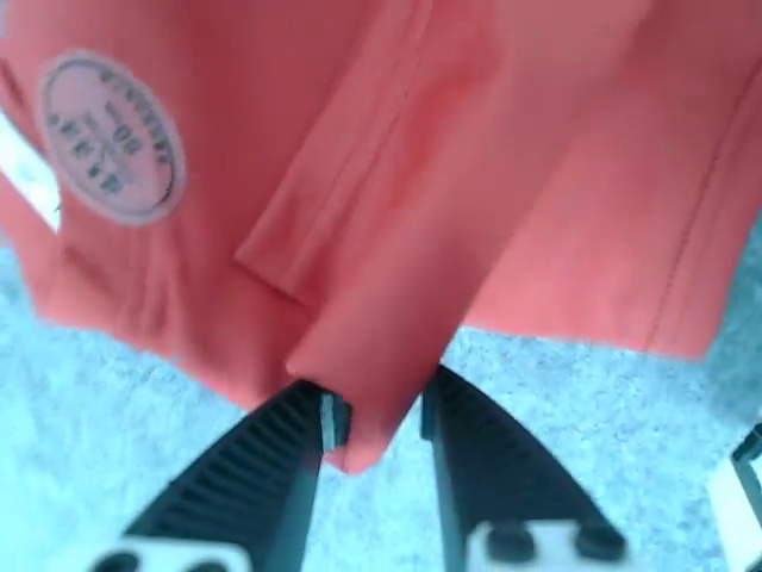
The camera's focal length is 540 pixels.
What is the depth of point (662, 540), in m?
0.207
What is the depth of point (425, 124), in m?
0.133
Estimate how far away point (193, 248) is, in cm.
14.7
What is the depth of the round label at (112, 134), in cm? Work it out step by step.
Real size ≈ 3.3 cm
Edges: (61, 174), (157, 100)
Size in the image = sqrt((157 - 61)^2 + (174 - 100)^2) = 121 px
Distance from the camera = focal length * real size / size in the image = 540 * 3.3 / 121 = 14.7 cm
